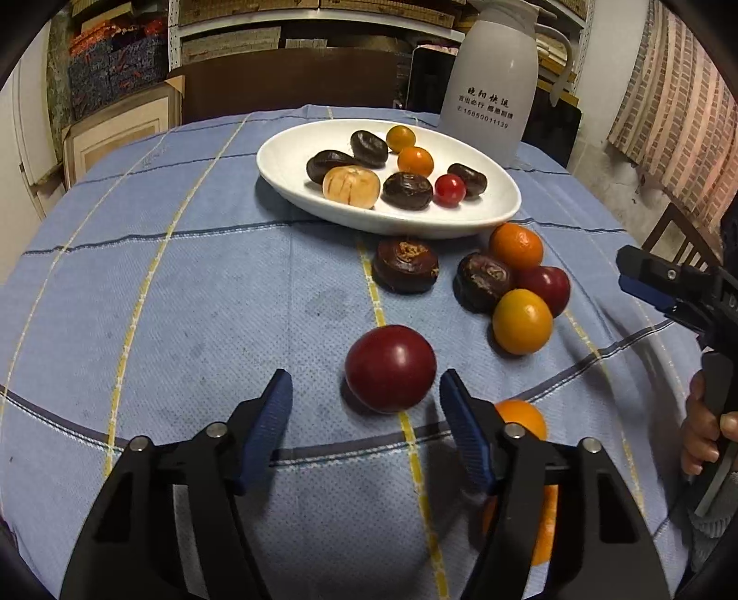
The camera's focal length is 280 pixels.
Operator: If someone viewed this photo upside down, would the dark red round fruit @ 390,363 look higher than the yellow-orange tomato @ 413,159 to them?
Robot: yes
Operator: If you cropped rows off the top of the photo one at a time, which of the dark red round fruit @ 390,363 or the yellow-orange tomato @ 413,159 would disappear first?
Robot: the yellow-orange tomato
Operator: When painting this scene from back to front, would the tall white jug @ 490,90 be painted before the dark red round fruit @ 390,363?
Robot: yes
